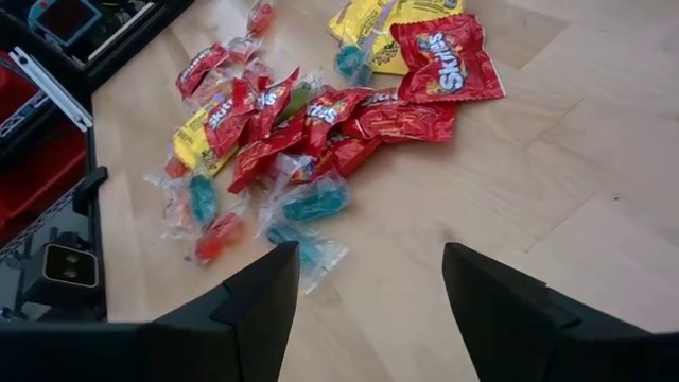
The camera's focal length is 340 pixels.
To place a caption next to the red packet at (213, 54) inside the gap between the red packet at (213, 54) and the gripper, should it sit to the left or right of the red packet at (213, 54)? right
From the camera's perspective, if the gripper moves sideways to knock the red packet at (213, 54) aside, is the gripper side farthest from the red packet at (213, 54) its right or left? right
